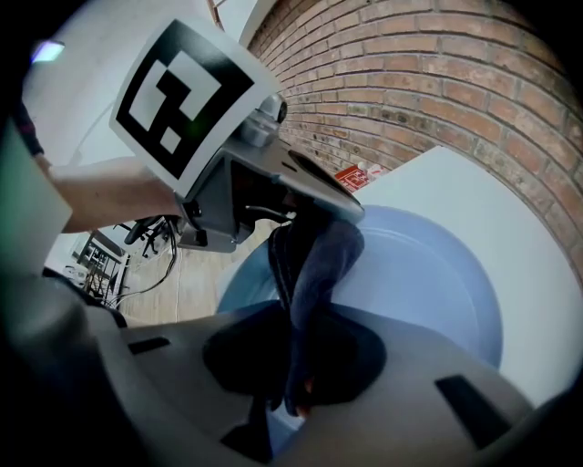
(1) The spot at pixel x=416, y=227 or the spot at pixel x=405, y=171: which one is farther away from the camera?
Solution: The spot at pixel x=405, y=171.
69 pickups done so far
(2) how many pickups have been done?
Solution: 69 pickups
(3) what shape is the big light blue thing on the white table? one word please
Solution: round
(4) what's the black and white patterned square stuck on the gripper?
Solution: a fiducial marker
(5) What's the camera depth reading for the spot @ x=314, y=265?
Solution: 3.9 inches.
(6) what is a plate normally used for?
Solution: it's normally used for holding or serving food.
